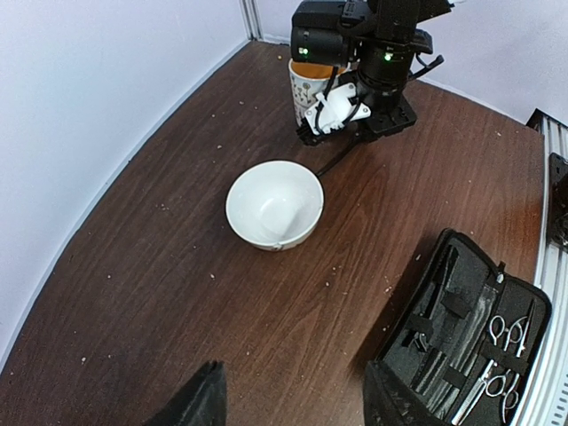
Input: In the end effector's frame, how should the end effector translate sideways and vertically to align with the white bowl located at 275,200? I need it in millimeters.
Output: 26 millimeters left, 54 millimeters down
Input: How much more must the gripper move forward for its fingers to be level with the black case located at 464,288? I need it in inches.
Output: Around 7.9 inches
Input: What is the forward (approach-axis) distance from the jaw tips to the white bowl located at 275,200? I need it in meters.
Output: Around 0.319 meters
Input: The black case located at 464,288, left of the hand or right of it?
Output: Right
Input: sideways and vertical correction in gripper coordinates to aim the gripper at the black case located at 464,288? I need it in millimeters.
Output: 214 millimeters right, 125 millimeters down
